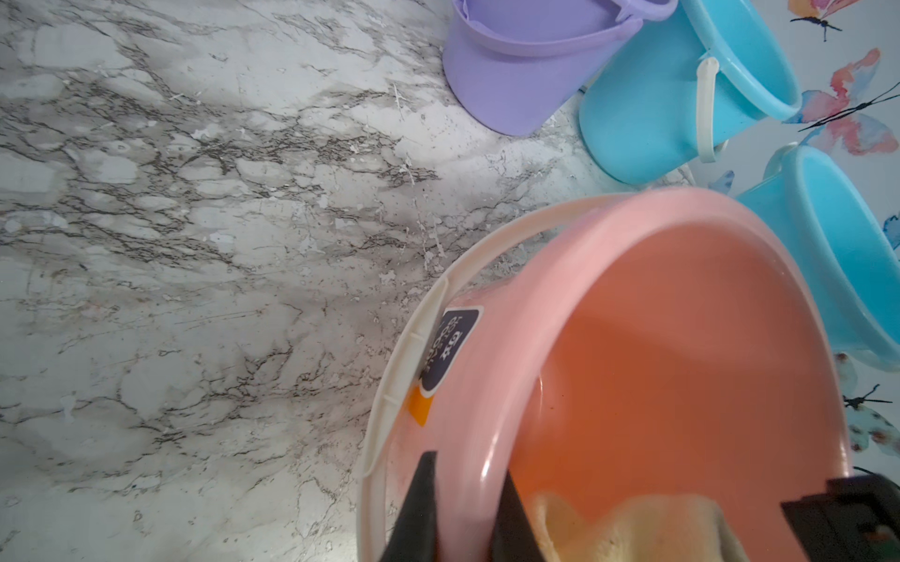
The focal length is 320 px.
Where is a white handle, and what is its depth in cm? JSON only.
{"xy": [708, 69], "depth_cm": 31.5}
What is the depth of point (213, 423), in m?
0.206
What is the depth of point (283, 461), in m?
0.216
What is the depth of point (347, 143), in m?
0.307
